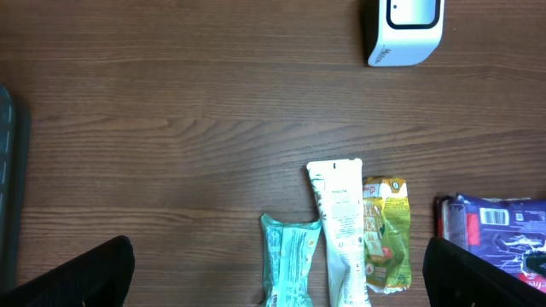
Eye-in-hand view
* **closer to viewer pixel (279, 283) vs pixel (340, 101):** pixel (279, 283)
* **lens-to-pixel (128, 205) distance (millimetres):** 365
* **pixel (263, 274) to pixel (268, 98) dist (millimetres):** 241
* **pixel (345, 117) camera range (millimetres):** 403
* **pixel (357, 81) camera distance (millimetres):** 413
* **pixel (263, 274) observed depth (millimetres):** 362
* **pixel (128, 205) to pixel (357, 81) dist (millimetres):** 367
